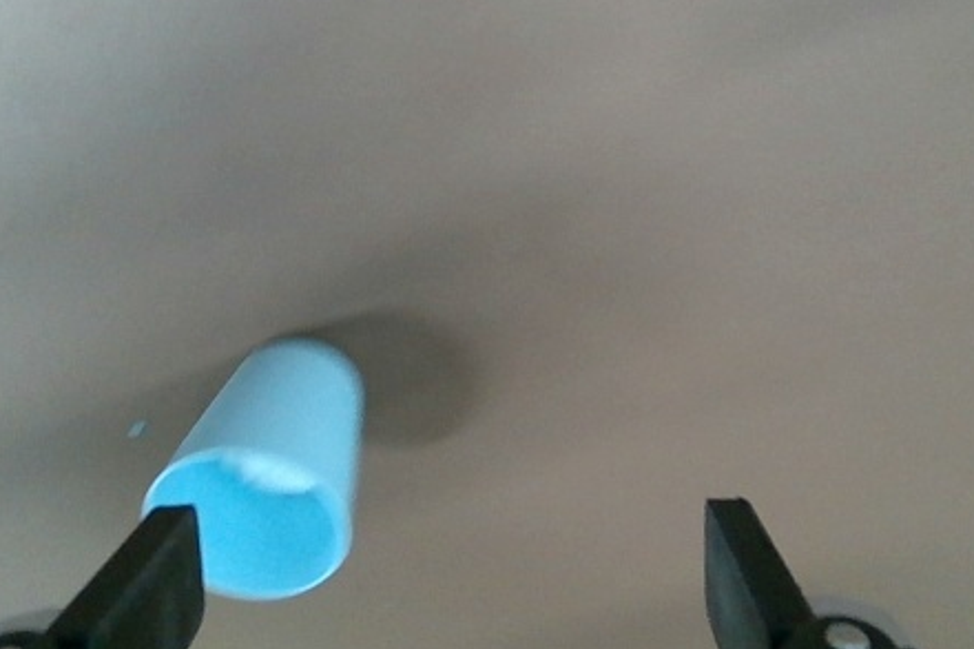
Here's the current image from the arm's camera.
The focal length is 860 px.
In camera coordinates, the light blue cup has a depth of 31.8 cm.
